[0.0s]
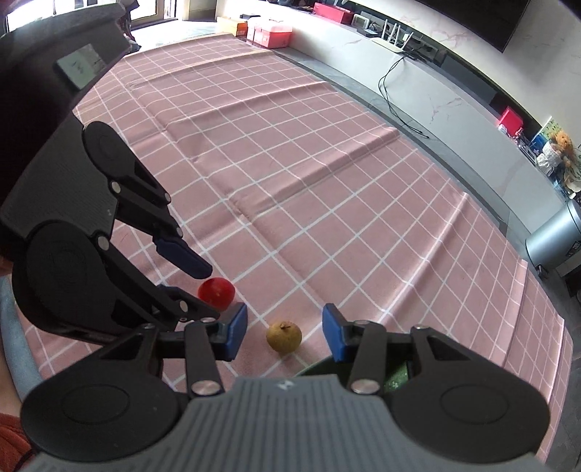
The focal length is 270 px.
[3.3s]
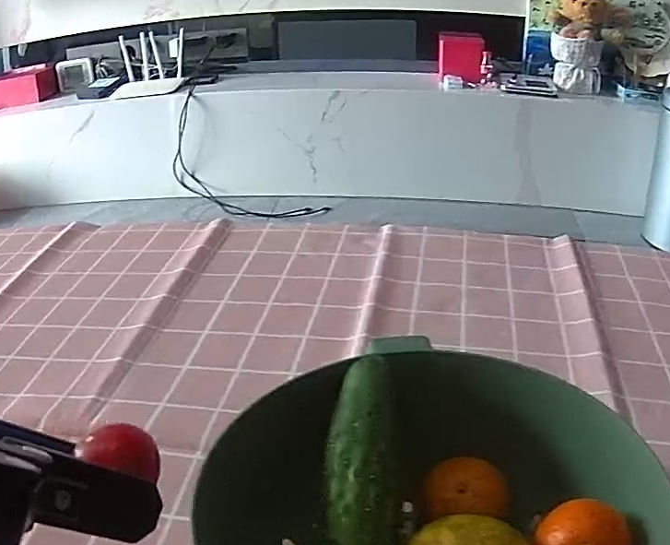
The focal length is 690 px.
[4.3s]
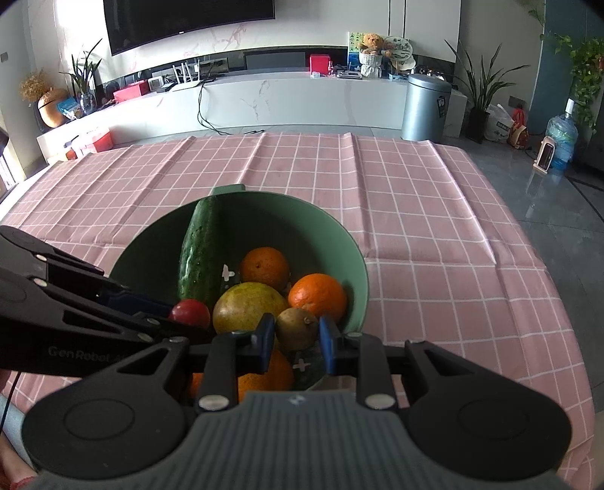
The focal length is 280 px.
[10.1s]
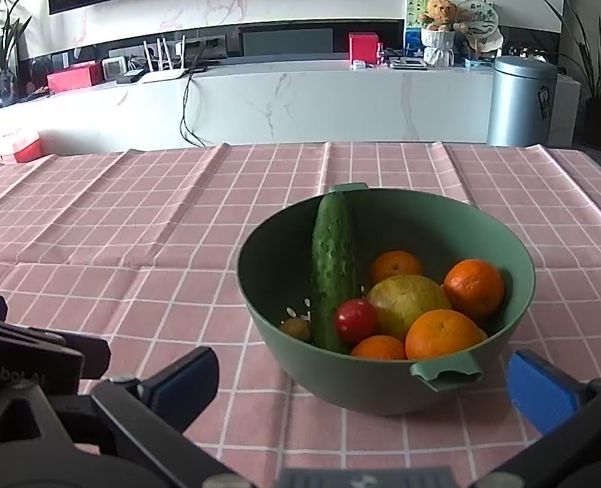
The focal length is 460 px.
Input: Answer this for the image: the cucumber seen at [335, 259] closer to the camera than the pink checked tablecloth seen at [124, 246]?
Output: yes
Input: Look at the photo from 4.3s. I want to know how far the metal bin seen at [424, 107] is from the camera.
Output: 47.8 inches
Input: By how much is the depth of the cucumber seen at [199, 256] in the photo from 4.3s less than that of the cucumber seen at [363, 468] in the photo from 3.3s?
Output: 2.7 inches
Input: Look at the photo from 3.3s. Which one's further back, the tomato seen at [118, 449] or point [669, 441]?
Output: point [669, 441]
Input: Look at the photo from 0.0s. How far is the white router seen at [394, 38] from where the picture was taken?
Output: 49.0 inches
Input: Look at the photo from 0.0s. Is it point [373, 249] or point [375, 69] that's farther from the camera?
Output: point [375, 69]
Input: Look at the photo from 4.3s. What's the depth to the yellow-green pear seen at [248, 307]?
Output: 7.3 inches
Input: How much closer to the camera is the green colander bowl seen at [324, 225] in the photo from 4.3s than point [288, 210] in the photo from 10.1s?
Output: 5.1 inches
